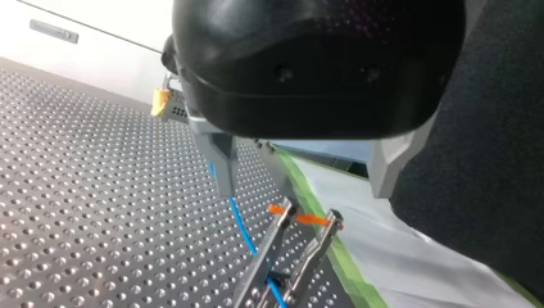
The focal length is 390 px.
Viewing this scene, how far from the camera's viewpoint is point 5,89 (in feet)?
1.837

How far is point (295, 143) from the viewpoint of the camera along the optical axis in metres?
0.915

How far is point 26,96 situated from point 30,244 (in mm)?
340

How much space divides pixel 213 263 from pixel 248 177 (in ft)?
0.837

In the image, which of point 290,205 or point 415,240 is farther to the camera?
point 415,240

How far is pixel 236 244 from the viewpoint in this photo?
439mm

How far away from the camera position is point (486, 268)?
0.743 meters

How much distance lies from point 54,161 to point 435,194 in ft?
2.278

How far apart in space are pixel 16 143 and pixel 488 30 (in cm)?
80.5

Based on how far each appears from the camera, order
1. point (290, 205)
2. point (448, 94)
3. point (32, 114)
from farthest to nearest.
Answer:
1. point (448, 94)
2. point (32, 114)
3. point (290, 205)

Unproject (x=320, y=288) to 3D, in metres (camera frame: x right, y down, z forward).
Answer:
(0.048, 0.135, 0.432)

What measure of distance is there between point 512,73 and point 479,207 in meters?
0.259

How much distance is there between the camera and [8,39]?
3.393 ft

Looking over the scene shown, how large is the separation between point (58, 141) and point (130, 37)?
0.713 meters

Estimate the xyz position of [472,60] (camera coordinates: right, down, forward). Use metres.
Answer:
(0.389, -0.208, 0.775)

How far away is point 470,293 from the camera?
608mm

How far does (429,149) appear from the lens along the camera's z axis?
0.832 metres

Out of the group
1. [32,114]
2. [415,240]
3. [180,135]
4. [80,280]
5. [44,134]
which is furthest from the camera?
[415,240]

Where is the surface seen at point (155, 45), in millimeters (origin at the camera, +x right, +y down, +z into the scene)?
(-346, -346, 1123)

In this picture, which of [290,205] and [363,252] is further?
[363,252]

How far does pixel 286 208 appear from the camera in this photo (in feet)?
0.567

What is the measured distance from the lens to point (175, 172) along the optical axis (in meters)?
0.541

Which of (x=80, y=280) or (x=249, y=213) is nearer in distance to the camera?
(x=80, y=280)
